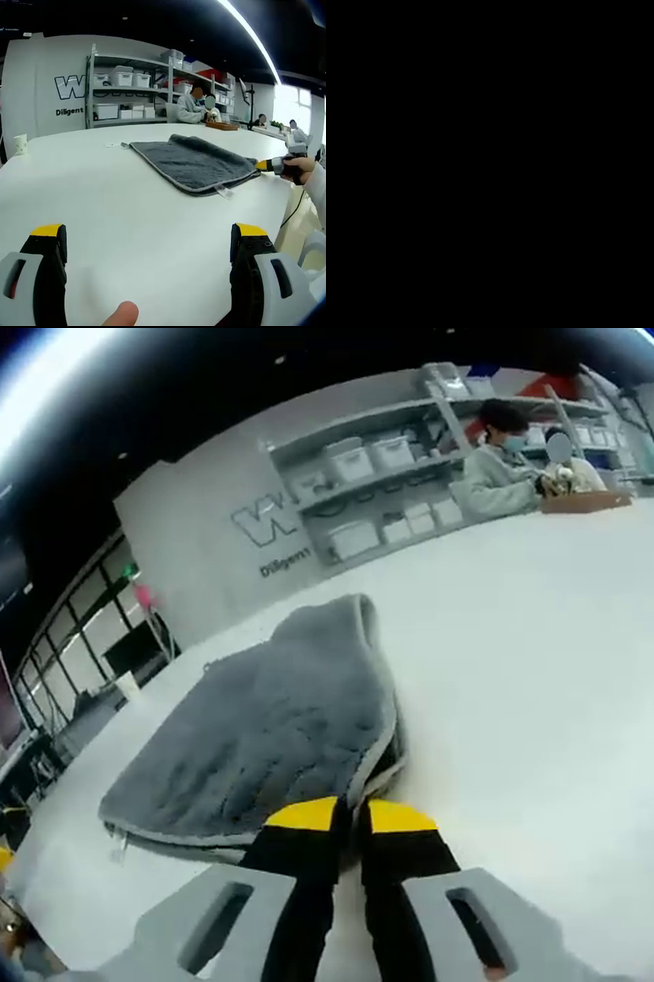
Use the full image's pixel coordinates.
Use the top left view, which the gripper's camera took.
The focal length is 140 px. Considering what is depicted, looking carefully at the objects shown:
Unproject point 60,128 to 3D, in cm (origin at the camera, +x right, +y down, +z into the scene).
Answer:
(-183.4, -63.0, 206.0)

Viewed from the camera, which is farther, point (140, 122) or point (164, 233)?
point (140, 122)

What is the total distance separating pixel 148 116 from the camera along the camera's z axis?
2.79 meters

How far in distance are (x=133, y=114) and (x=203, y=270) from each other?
2731mm

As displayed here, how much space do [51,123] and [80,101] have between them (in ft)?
2.18

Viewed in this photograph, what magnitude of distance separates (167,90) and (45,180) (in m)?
2.71

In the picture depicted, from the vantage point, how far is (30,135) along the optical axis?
1654 mm

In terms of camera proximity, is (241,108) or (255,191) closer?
(255,191)

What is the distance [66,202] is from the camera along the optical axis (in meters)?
0.21

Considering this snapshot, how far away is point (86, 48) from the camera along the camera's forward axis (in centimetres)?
179.3

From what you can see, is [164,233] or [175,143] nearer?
[164,233]

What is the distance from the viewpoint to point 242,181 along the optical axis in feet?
1.08

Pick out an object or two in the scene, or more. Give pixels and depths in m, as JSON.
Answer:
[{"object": "bare table", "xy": [97, 196], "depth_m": 0.238}]

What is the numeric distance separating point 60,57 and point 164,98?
2.52 m

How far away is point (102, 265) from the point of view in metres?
0.12

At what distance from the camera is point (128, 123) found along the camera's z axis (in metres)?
2.77

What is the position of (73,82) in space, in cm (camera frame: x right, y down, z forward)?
(-156.9, -147.9, 193.5)

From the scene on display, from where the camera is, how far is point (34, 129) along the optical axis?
5.544ft
